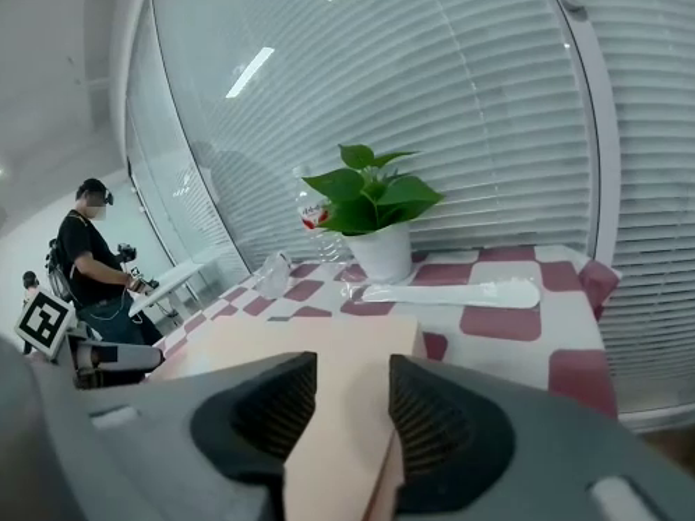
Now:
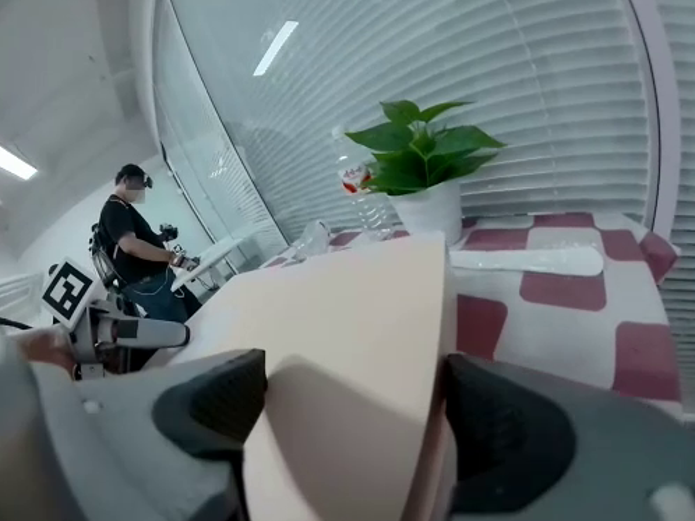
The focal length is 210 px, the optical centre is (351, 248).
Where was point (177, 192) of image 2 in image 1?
[139, 209]
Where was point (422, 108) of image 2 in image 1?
[376, 153]
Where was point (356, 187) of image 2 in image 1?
[314, 224]
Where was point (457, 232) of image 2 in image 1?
[406, 269]
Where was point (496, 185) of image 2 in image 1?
[444, 222]
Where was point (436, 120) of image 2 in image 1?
[388, 165]
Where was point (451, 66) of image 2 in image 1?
[404, 114]
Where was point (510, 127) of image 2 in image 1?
[459, 170]
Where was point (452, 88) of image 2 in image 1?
[405, 134]
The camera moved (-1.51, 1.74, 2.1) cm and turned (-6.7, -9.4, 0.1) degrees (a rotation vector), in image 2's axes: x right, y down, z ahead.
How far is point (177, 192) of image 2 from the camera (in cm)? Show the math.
In image 1: (139, 209)
Lens distortion: too large to triangulate
Estimated depth ≈ 295.5 cm
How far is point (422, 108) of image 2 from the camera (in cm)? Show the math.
In image 1: (376, 153)
Lens distortion: too large to triangulate
Estimated depth ≈ 30.0 cm
